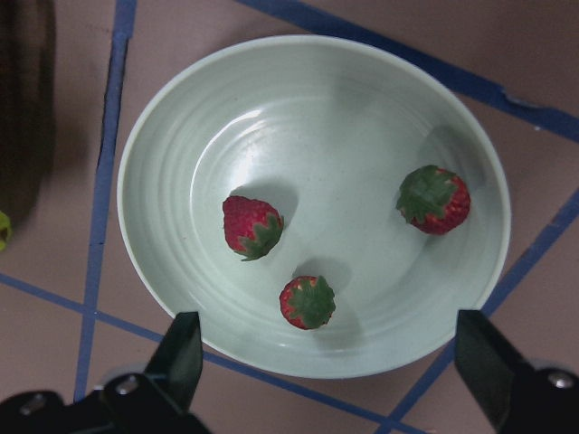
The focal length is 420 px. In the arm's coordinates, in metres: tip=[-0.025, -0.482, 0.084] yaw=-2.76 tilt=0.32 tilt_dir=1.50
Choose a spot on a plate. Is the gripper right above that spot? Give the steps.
Plate: pixel (312, 126)
Where the gripper would land: (341, 218)
Gap right in the picture ≈ -0.015 m
Gap up in the picture ≈ 0.051 m
Picture right, in the arm's axes = (cos(yaw), sin(yaw)) = (cos(-2.76), sin(-2.76)) = (-0.928, -0.372)
Picture up, in the arm's axes = (-sin(yaw), cos(yaw)) = (0.372, -0.928)
Move = gap right × picture right + gap up × picture up = -0.015 × (-0.928, -0.372) + 0.051 × (0.372, -0.928) = (0.033, -0.042) m
Goal = tip + move = (-0.025, -0.482) + (0.033, -0.042) = (0.008, -0.524) m
Distance to move = √(0.033² + (-0.042)²) = 0.053 m
Lined up (within 0.02 m)? 0.053 ≥ 0.02, so no
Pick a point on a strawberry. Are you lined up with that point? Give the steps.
Strawberry: pixel (432, 202)
Where the gripper would land: (341, 218)
Gap right in the picture ≈ 0.041 m
Gap up in the picture ≈ 0.025 m
Picture right, in the arm's axes = (cos(yaw), sin(yaw)) = (cos(-2.76), sin(-2.76)) = (-0.928, -0.372)
Picture up, in the arm's axes = (-sin(yaw), cos(yaw)) = (0.372, -0.928)
Move = gap right × picture right + gap up × picture up = 0.041 × (-0.928, -0.372) + 0.025 × (0.372, -0.928) = (-0.029, -0.038) m
Goal = tip + move = (-0.025, -0.482) + (-0.029, -0.038) = (-0.054, -0.520) m
Distance to move = √((-0.029)² + (-0.038)²) = 0.048 m
Lined up (within 0.02 m)? 0.048 ≥ 0.02, so no
